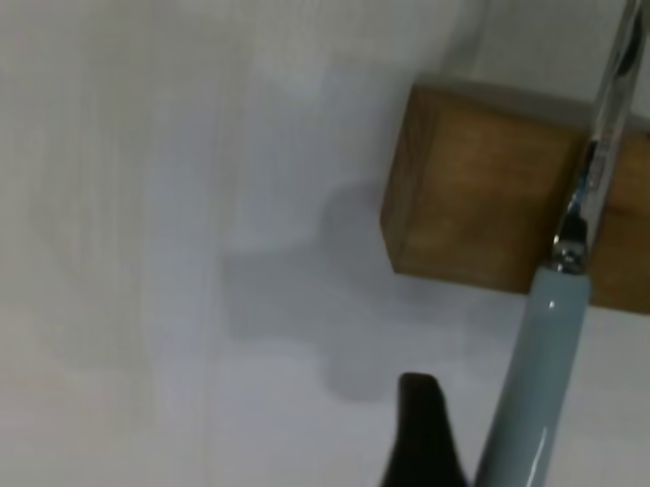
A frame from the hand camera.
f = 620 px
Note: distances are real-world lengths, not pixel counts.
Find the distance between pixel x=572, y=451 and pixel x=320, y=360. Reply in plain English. Roughly 0.075 metres in a straight line.
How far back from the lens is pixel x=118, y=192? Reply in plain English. Its depth is about 0.143 metres.
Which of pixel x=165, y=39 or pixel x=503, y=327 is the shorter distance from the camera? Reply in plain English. Pixel x=165, y=39 is closest.
